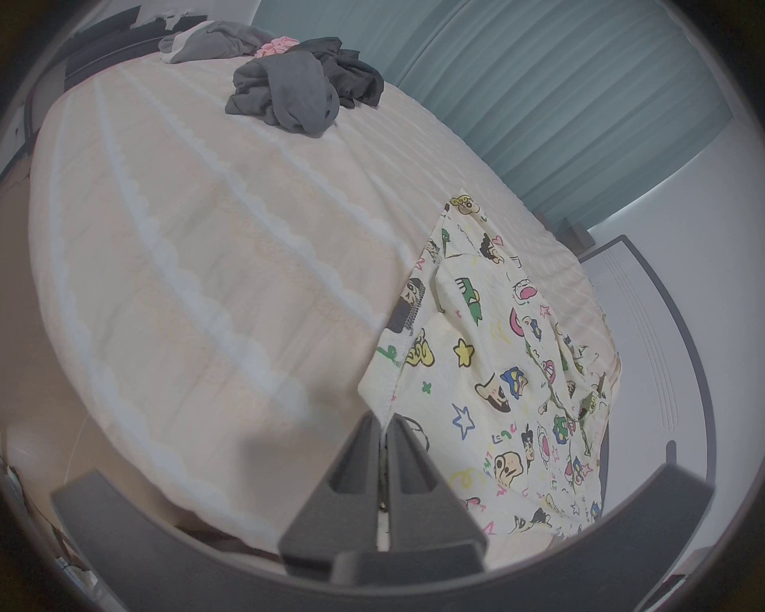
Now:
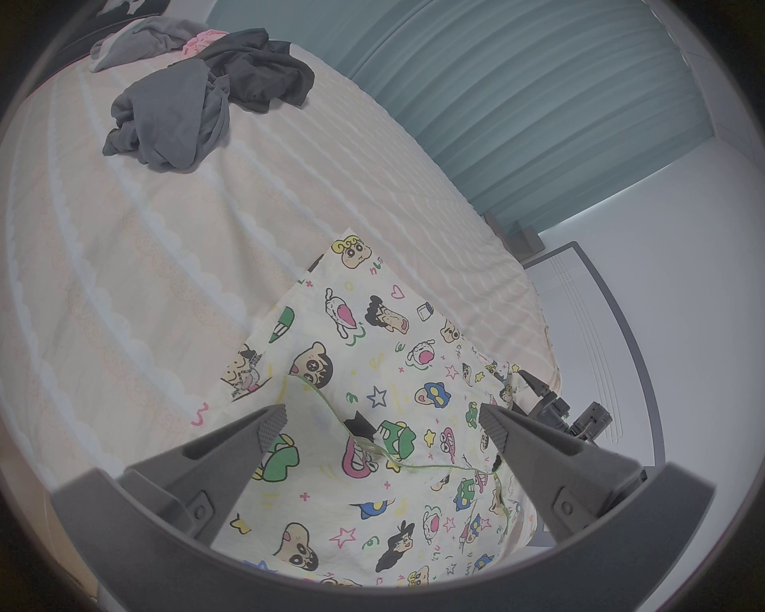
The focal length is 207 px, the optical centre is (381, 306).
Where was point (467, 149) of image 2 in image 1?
[512, 147]
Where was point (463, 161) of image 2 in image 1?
[511, 159]
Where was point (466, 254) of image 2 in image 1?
[527, 240]
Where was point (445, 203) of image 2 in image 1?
[502, 195]
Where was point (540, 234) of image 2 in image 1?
[590, 230]
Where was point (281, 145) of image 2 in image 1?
[375, 132]
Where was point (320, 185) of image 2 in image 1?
[413, 164]
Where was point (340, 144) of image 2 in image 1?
[414, 138]
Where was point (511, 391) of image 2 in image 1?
[580, 364]
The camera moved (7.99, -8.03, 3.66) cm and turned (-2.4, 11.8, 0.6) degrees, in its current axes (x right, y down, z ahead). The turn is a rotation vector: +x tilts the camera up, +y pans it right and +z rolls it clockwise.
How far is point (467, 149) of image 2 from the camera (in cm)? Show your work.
In image 1: (512, 147)
Lens distortion: too large to triangulate
Estimated depth ≈ 107.3 cm
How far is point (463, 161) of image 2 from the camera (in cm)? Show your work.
In image 1: (511, 159)
Lens distortion: too large to triangulate
Estimated depth ≈ 114.4 cm
